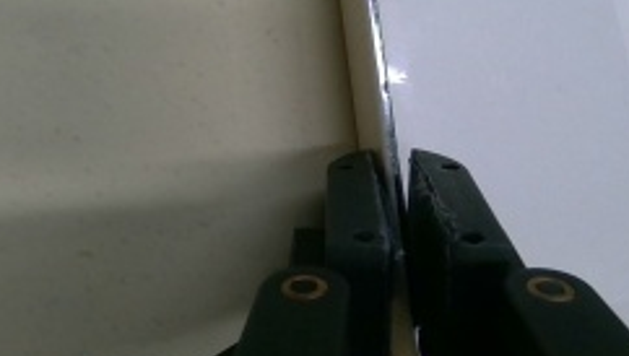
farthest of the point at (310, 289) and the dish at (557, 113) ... the dish at (557, 113)
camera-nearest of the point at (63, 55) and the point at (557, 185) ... the point at (63, 55)
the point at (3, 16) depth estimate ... 9.5 cm
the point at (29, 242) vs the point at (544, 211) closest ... the point at (29, 242)
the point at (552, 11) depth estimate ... 17.5 cm
